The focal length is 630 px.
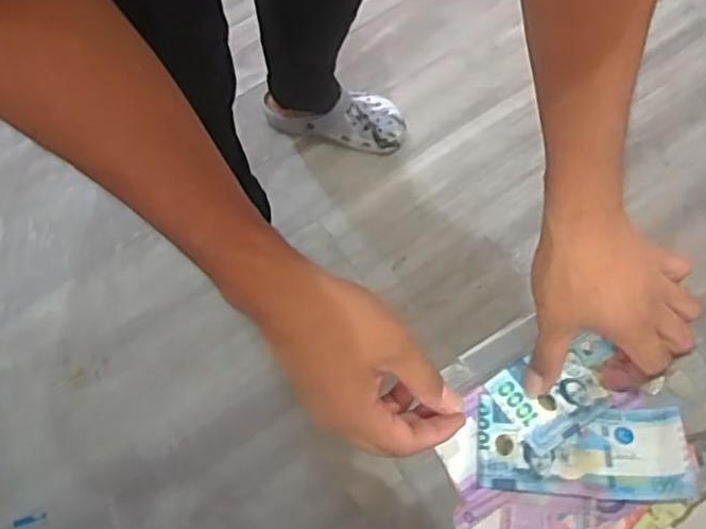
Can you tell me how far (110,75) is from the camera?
35.0cm

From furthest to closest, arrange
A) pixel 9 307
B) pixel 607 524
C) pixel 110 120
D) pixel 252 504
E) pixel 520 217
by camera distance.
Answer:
pixel 520 217
pixel 9 307
pixel 252 504
pixel 607 524
pixel 110 120

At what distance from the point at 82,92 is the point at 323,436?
0.78 meters

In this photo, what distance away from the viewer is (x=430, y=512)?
1.467 ft

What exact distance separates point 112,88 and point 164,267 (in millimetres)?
784

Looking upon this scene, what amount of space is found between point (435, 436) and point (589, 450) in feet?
0.46

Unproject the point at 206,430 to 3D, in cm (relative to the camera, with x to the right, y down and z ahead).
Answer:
(-23.8, 27.0, 101.6)

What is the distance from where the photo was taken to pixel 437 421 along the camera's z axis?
1.288ft

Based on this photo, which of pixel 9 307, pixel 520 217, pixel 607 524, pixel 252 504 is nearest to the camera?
pixel 607 524

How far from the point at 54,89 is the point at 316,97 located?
743mm

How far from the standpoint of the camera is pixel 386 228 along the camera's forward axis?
1.17 metres

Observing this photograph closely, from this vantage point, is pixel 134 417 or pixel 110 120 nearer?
pixel 110 120

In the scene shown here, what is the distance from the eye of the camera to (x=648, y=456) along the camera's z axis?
441 mm

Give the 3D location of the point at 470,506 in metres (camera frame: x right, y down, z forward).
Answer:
(0.084, 0.173, 0.447)

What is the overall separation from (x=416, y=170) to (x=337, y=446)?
544 mm

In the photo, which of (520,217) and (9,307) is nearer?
(9,307)

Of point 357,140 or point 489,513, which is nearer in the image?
point 489,513

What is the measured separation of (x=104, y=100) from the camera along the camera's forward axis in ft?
1.13

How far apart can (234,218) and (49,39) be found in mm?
133

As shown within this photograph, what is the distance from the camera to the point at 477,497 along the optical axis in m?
0.45

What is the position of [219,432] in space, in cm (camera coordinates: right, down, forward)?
(-21.6, 27.2, 101.2)

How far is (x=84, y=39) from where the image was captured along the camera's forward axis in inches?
13.52

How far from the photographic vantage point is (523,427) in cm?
45.4
